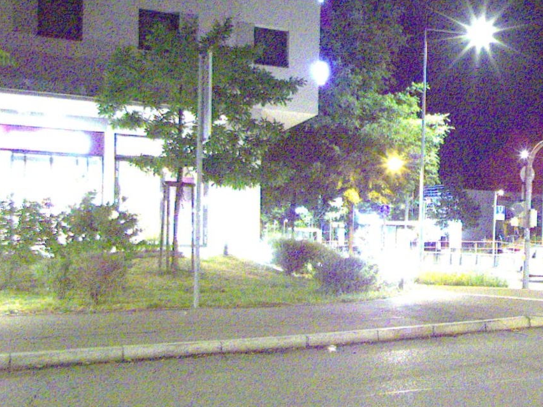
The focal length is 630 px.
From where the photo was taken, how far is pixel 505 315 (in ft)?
31.8

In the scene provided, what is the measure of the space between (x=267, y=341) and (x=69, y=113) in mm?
14759

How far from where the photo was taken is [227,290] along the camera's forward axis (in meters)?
11.4

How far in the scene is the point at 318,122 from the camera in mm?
30950

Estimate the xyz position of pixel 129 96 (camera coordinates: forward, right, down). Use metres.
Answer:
(18.13, -3.71, -2.75)

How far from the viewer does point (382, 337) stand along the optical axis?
27.3 ft

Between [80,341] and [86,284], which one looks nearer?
[80,341]

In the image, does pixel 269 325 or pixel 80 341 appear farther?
pixel 269 325

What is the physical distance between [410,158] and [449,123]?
5.61 metres

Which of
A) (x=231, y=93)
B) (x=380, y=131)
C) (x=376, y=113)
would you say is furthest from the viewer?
(x=376, y=113)

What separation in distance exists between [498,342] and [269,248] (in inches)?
408

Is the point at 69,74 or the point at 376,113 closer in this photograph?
the point at 69,74

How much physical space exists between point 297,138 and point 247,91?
20.5 meters

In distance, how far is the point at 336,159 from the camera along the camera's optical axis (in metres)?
30.7

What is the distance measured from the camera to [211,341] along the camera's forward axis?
7.49m

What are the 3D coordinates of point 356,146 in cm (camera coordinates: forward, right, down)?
(3081, 422, -269)

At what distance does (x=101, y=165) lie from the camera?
20.8 meters

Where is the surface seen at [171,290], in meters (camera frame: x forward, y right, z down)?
(11.37, -1.68, 1.47)

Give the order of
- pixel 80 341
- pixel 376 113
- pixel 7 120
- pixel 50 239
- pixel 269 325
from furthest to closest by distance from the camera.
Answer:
pixel 376 113, pixel 7 120, pixel 50 239, pixel 269 325, pixel 80 341

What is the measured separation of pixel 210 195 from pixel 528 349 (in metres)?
15.2

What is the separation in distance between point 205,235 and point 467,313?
1308cm

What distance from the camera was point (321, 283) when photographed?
481 inches

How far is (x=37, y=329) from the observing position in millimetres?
7865
